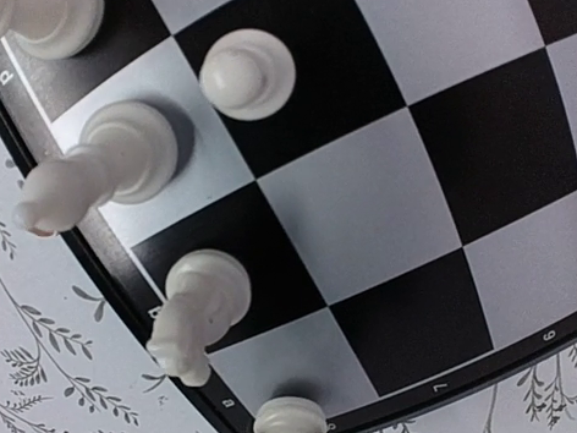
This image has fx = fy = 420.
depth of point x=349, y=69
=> about 0.070 m
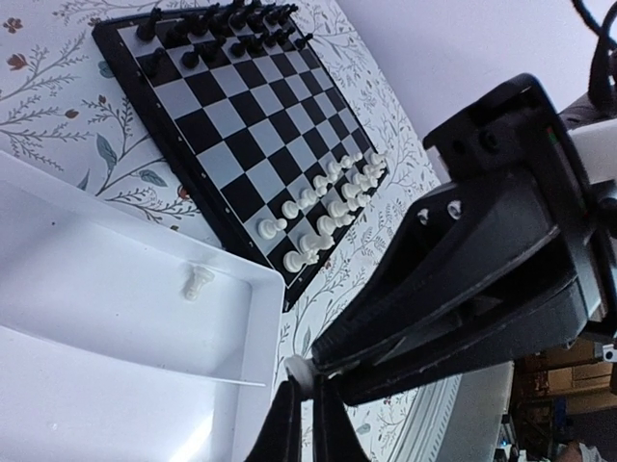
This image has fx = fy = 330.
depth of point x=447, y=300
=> about 0.078 m
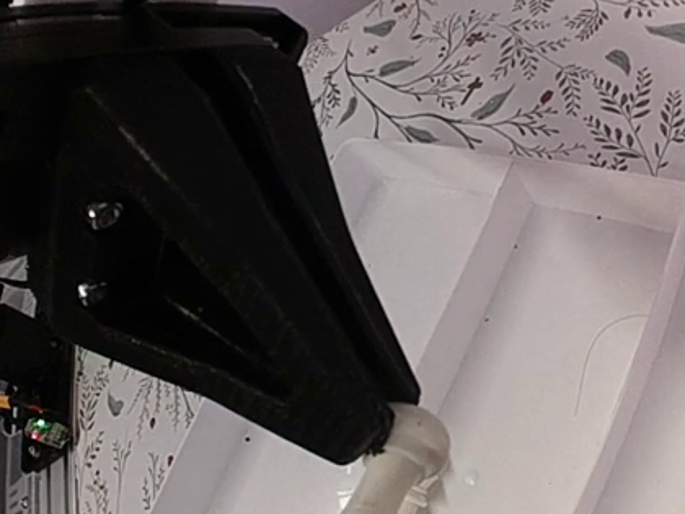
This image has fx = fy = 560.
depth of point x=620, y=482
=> about 0.175 m
